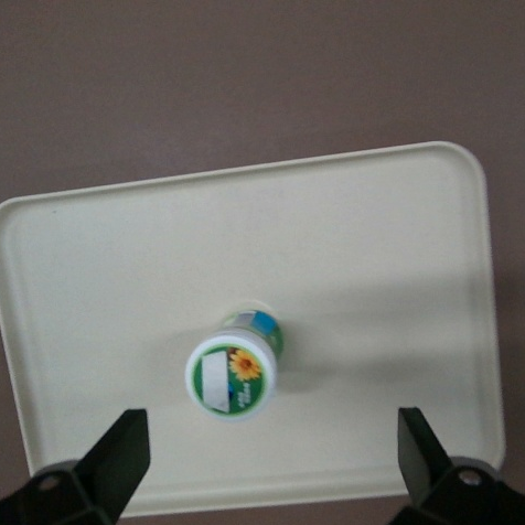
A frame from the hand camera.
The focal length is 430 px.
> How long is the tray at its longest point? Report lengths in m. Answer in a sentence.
The overall length of the tray works out to 0.385 m.
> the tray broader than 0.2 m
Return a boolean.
true
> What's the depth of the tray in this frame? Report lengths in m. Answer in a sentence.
Seen from the camera, the tray lies at a depth of 0.323 m.
